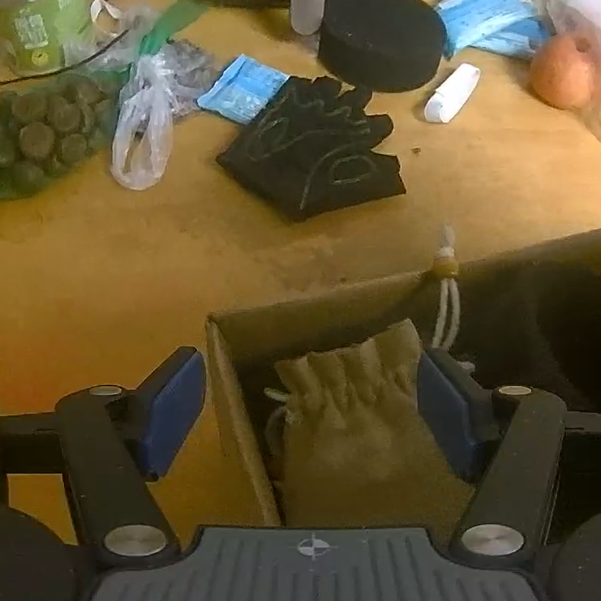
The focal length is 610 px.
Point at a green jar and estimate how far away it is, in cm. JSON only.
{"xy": [38, 6], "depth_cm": 47.8}
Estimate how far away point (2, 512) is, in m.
0.06
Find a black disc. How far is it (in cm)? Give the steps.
Position in the image: (383, 48)
Endpoints: (321, 24), (446, 54)
Apparent span = sqrt((446 - 321)**2 + (54 - 24)**2) = 129 px
Physical span ~ 12.4 cm
Distance from the camera = focal length * physical span / apparent span = 610 * 12.4 / 129 = 58.6 cm
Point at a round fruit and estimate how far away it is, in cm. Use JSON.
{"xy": [560, 72], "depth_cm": 55.2}
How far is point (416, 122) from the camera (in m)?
0.55
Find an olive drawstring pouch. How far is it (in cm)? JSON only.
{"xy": [358, 428], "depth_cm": 24.0}
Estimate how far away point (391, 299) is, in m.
0.27
